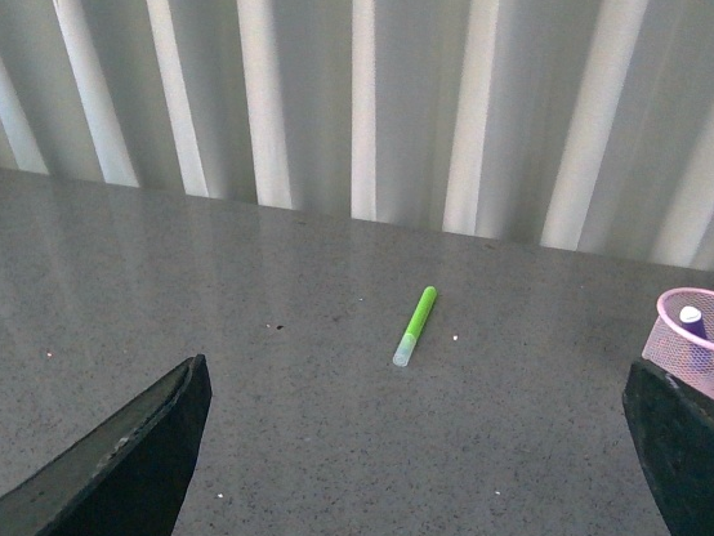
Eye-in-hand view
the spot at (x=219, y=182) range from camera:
839 mm
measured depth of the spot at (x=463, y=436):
434 mm
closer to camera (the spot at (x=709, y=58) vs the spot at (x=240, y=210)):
the spot at (x=709, y=58)
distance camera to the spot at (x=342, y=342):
536 mm
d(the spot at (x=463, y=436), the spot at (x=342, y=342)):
161 mm
